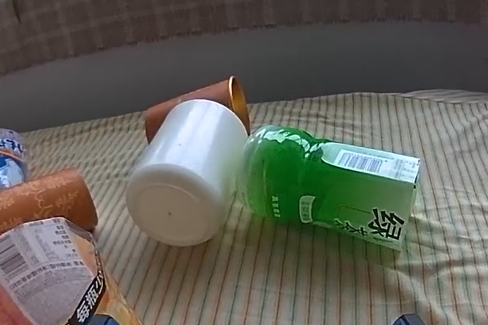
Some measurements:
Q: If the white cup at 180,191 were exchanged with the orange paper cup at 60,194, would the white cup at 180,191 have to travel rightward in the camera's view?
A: no
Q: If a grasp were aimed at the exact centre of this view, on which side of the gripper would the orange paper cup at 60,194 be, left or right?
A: left
